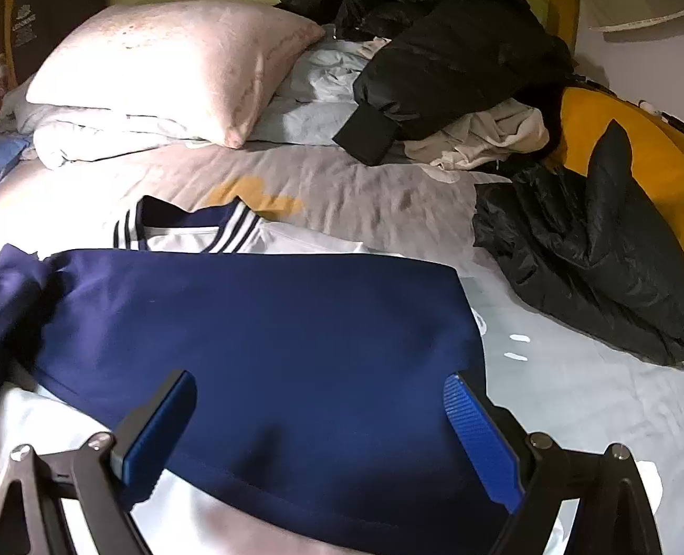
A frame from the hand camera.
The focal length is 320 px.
1. How far is the bed @ (376,202) beyond the black coat @ (586,265) as seen from the camera?
I'd say 8.2 inches.
2. In this picture, how far from the camera is the point at (567,352)?
It's about 8.6 inches away.
3. From this vantage point, how far off is the point at (151,227)?
Its depth is about 12.8 inches.
4. Give me the depth of the point at (543,65).
The camera is 18.3 inches from the point at (543,65).
